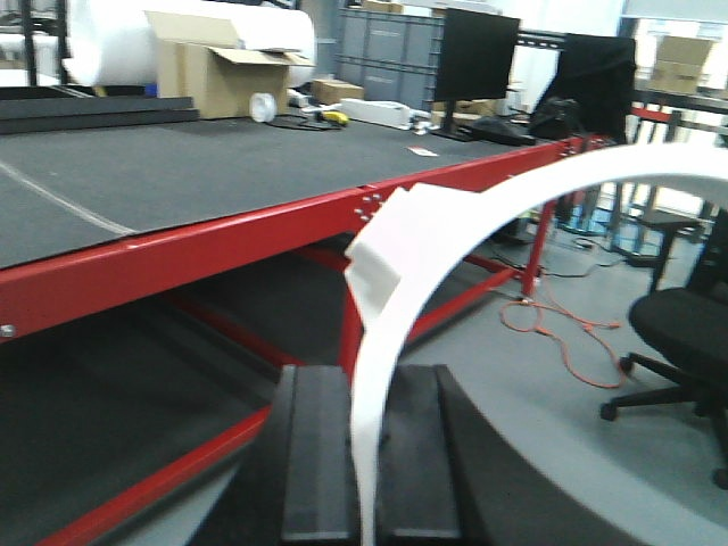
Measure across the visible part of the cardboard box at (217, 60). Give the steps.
Real span ≈ 28.5 cm
Edges: (195, 105), (234, 28)
Span in the image = √((234 − 195)² + (105 − 28)²) = 86 px
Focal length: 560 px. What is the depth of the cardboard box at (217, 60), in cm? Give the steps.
Depth = focal length × real span ÷ span in the image = 560 × 28.5 ÷ 86 = 185.6 cm
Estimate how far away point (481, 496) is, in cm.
7.2
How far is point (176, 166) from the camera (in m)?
1.375
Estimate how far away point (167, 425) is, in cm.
162.4
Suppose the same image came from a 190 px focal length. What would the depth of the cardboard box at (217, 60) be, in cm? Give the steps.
Depth = focal length × real span ÷ span in the image = 190 × 28.5 ÷ 86 = 63.0 cm
